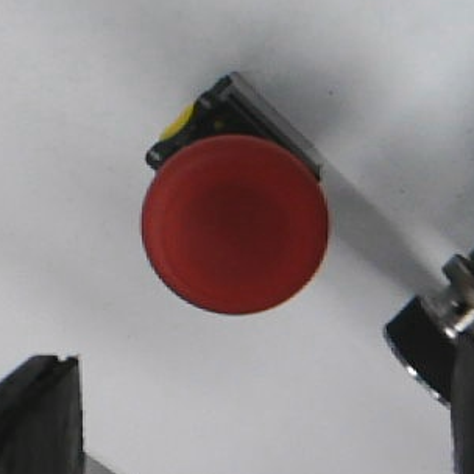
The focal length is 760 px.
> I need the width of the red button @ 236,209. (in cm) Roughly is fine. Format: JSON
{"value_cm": 4}
